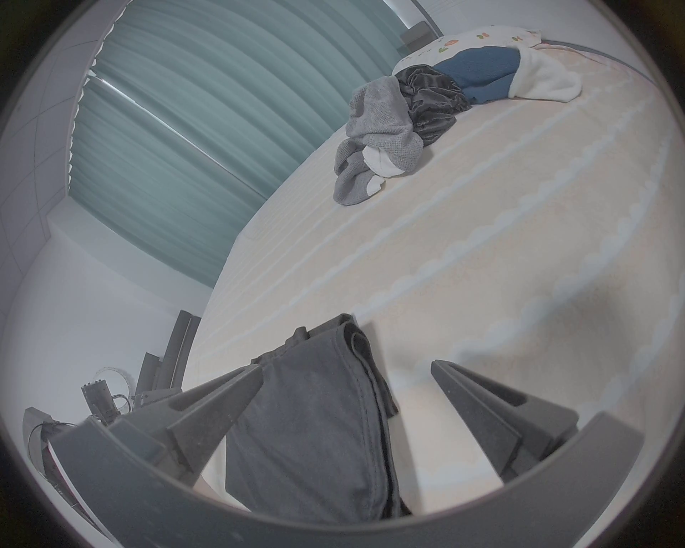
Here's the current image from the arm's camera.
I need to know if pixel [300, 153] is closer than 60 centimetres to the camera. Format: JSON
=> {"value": false}
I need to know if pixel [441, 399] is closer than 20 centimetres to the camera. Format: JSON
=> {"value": true}
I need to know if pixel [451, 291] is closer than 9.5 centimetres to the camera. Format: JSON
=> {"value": false}
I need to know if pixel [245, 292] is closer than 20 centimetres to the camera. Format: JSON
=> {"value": false}
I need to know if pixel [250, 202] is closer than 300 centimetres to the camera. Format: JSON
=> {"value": true}
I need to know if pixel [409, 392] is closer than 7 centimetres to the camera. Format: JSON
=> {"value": false}
